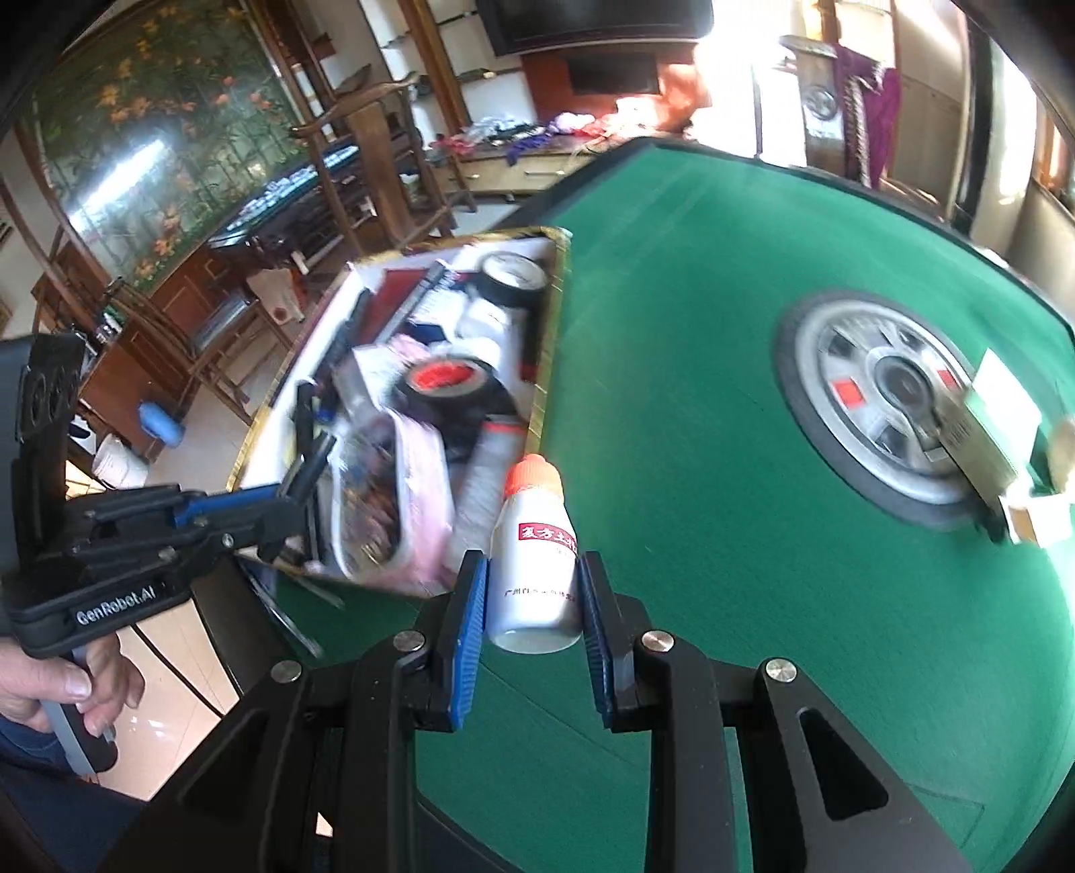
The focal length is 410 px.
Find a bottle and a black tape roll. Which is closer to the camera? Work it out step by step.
Bottle: at (531, 598), depth ≈ 10.1 cm
Black tape roll: at (512, 280), depth ≈ 28.8 cm
Compare the depths: 10.1 < 28.8
Answer: bottle
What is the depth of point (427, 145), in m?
2.126
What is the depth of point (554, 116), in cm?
186.1
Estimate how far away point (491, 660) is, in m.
0.201
